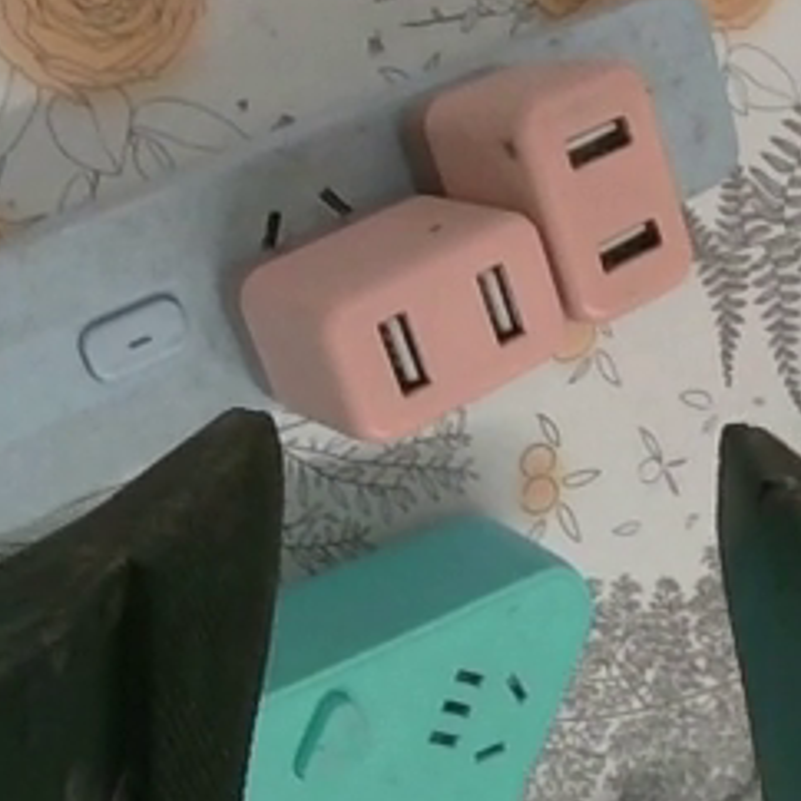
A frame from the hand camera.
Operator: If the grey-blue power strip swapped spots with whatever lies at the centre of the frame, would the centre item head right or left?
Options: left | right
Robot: left
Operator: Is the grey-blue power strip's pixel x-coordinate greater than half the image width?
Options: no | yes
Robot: no
